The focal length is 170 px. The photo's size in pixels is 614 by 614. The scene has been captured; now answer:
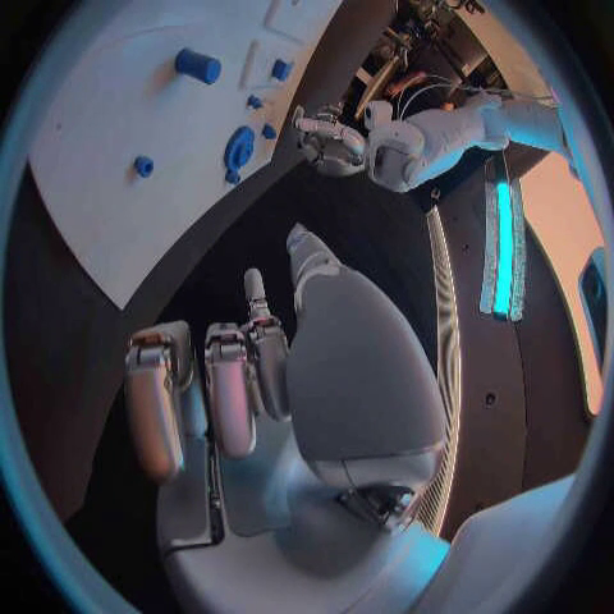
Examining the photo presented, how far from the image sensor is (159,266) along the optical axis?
0.216 meters

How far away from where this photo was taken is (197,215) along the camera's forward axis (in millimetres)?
237

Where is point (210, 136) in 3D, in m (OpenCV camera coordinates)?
(-0.112, -0.168, 0.155)

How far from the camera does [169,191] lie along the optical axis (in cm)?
14.9

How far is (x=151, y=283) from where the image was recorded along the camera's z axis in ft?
0.700

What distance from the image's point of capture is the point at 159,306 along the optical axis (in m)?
0.264

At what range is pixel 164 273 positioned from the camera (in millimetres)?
238

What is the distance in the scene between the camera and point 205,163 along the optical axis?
17.9 centimetres

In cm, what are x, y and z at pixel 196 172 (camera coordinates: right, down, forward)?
(-13.8, -14.1, 17.4)

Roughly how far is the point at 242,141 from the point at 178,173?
4.24 inches

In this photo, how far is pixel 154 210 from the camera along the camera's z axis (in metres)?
0.141

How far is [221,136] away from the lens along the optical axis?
173mm

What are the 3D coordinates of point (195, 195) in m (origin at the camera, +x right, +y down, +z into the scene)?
(-0.154, -0.129, 0.201)
